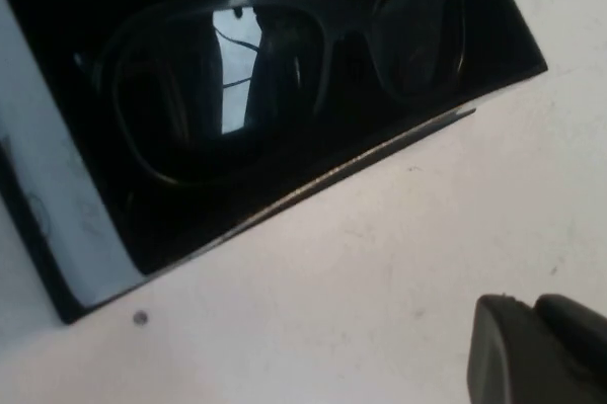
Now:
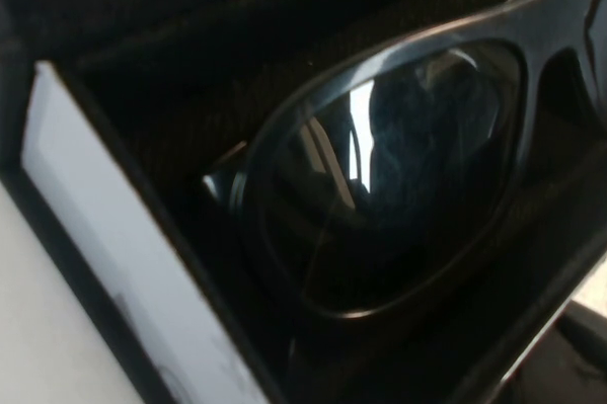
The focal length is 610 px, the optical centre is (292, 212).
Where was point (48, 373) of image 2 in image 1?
out of view
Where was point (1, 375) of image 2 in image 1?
out of view
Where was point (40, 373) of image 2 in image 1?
out of view
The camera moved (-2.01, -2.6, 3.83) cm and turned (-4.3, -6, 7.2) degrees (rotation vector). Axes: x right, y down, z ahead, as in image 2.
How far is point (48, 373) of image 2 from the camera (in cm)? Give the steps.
Same point in image 1: out of view, so can't triangulate
Depth ≈ 12.1 cm
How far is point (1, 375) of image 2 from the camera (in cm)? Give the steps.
Same point in image 1: out of view, so can't triangulate
Depth ≈ 11.7 cm
